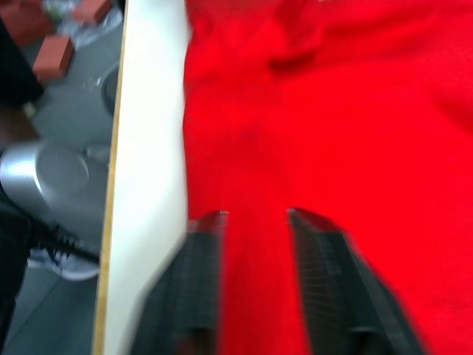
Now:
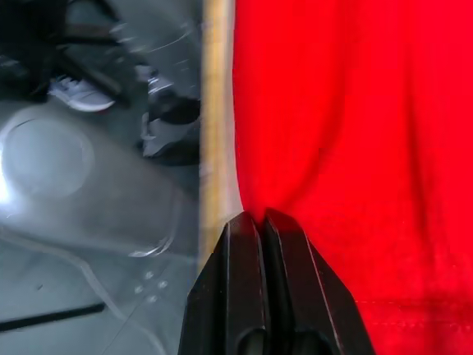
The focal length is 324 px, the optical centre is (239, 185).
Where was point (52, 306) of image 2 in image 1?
out of view
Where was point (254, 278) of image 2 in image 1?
on the gripper
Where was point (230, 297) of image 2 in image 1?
on the gripper
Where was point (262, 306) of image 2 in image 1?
on the gripper
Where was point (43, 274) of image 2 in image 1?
out of view
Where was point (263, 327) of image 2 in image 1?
on the gripper
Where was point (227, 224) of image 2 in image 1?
on the gripper
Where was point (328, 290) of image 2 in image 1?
on the gripper
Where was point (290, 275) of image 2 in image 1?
on the gripper
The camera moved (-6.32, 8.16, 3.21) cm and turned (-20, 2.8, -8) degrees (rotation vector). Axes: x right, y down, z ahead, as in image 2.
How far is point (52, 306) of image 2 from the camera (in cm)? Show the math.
In image 1: out of view, so can't triangulate
Depth by eye ≈ 80.6 cm
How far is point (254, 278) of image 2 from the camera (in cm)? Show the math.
In image 1: it moves with the camera, so can't triangulate
Depth by eye ≈ 6.6 cm
